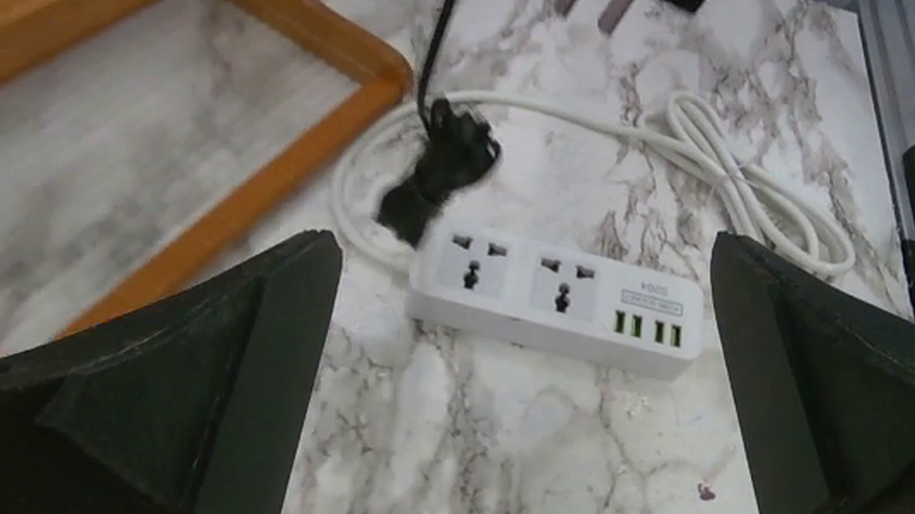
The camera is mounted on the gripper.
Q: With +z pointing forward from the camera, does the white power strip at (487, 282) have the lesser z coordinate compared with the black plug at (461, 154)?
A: No.
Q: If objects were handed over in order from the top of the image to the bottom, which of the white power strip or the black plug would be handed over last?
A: The white power strip.
